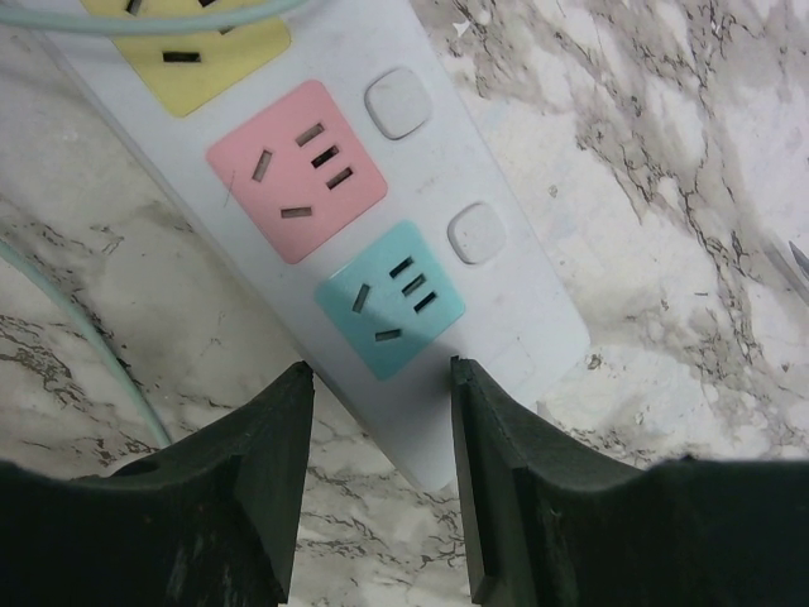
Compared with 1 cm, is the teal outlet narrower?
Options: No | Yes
No
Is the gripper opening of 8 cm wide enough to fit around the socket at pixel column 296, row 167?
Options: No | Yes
Yes
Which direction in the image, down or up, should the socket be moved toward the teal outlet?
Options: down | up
down
